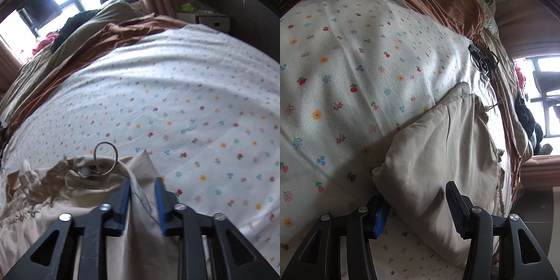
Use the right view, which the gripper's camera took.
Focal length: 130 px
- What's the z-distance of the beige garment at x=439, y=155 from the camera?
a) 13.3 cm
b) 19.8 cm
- a)
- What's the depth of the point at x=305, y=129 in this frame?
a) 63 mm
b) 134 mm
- a)
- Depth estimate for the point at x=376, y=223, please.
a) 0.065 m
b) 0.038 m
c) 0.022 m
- a)
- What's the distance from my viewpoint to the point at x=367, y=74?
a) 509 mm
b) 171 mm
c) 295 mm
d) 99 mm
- d)
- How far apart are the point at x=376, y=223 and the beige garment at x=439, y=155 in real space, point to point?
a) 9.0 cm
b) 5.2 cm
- a)
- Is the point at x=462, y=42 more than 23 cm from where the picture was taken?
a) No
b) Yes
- b)
